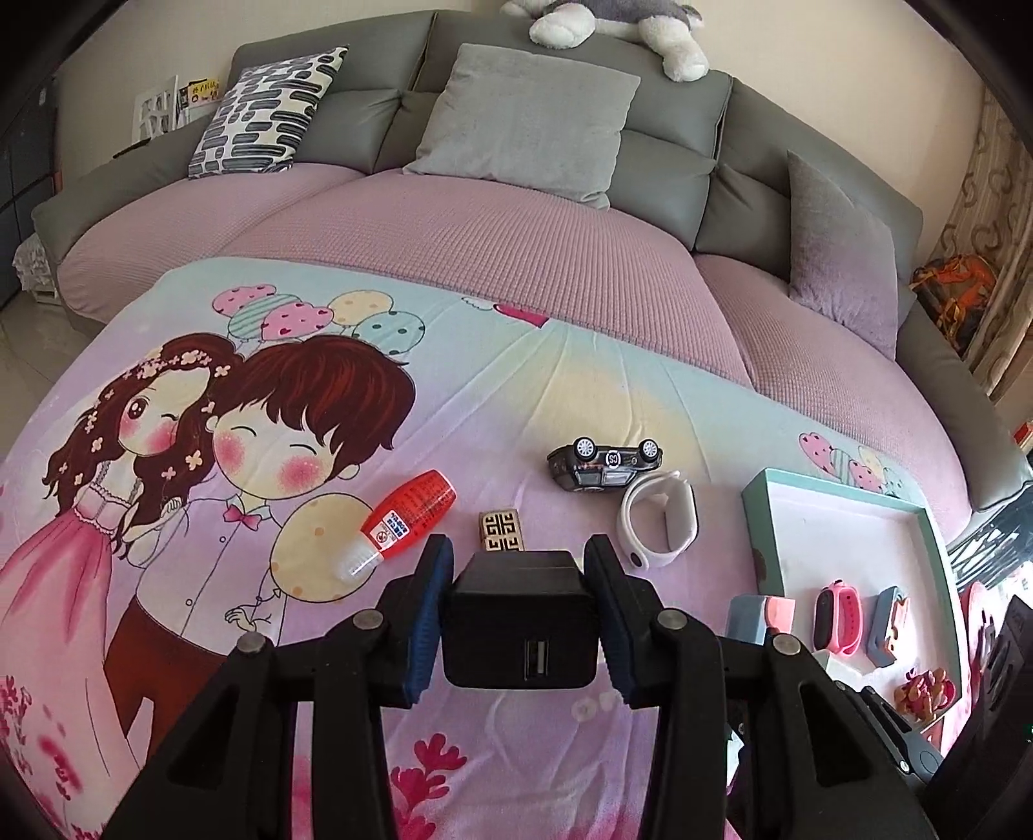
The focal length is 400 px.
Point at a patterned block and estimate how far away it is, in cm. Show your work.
Location: (500, 532)
Opposite edges: (480, 533), (521, 529)
Apparent size = √((521 − 480)² + (533 − 529)²) = 41 px
Actual size ≈ 2.2 cm
Depth = focal length × actual size / apparent size = 400 × 2.2 / 41 = 21.5 cm
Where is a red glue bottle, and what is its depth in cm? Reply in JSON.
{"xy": [407, 519], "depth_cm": 19.3}
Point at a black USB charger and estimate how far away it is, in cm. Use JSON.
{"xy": [520, 637], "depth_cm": 9.2}
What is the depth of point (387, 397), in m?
0.256
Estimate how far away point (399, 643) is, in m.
0.071
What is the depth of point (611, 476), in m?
0.231
